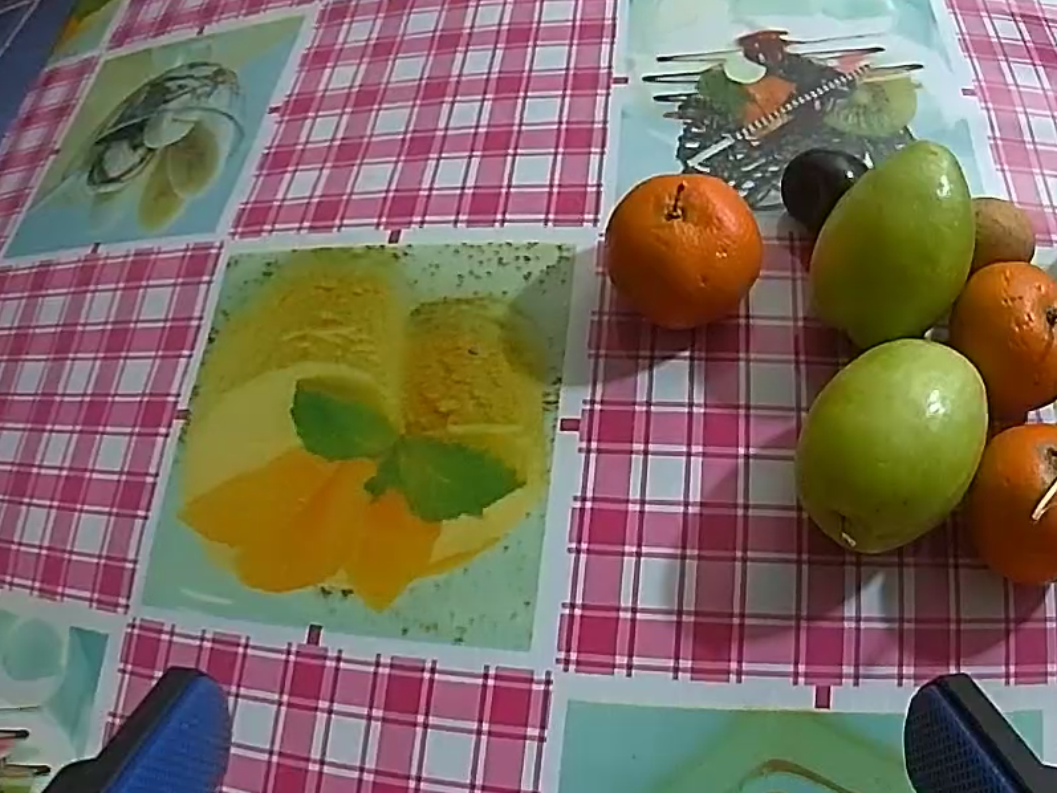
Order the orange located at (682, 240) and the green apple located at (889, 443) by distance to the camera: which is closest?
The green apple.
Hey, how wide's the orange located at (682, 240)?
Approximately 3.9cm.
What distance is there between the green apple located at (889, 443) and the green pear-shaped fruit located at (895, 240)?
Approximately 5.2cm.
